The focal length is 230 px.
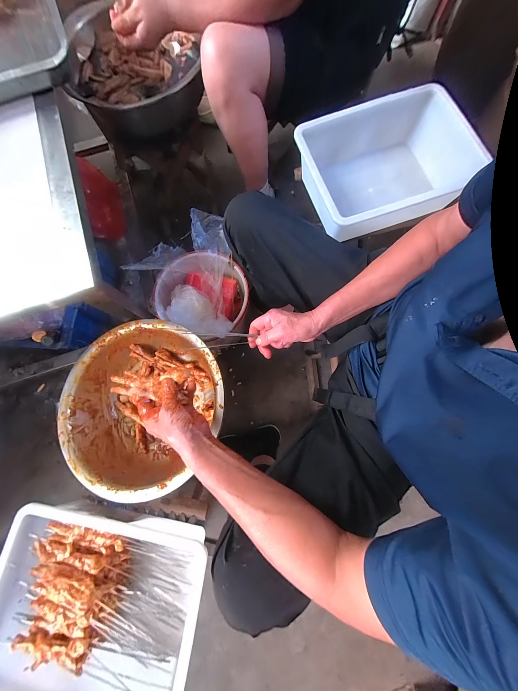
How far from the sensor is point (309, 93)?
639 millimetres

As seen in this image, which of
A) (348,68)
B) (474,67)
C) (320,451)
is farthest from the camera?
(474,67)

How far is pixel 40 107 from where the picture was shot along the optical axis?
0.392m

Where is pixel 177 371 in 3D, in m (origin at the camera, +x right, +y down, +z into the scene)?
(-0.138, 0.044, 0.395)

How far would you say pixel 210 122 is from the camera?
0.989 meters

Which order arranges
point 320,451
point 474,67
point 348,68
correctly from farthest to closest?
point 474,67 → point 348,68 → point 320,451

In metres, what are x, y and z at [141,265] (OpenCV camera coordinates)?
(-0.299, -0.204, 0.597)

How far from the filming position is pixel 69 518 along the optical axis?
1.406 feet

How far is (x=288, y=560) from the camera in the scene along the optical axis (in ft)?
0.823

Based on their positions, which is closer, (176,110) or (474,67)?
(176,110)

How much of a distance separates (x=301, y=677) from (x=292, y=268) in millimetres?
1050

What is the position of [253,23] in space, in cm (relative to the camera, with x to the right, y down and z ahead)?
(-1.1, -63.1, 46.0)

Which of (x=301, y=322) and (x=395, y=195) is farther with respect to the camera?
(x=395, y=195)

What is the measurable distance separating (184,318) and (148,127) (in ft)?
1.587

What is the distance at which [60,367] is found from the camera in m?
0.683

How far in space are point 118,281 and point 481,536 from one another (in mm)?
1032

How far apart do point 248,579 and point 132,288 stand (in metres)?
0.900

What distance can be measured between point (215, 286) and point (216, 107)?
0.396m

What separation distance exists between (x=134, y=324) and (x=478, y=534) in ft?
1.746

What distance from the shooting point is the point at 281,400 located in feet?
2.559

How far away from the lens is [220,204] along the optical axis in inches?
37.21

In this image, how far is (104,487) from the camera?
40.8 cm

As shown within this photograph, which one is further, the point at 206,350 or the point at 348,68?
the point at 348,68
